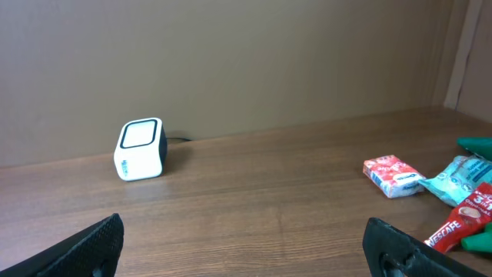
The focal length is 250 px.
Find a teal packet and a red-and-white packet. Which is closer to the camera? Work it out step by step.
Teal packet: pixel (455, 181), depth ≈ 31.6 cm
Red-and-white packet: pixel (393, 176), depth ≈ 36.4 cm
Compare the depths: 31.6 < 36.4
Closer: teal packet
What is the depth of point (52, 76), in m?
0.561
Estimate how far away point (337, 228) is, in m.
0.322
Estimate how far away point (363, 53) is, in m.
0.575
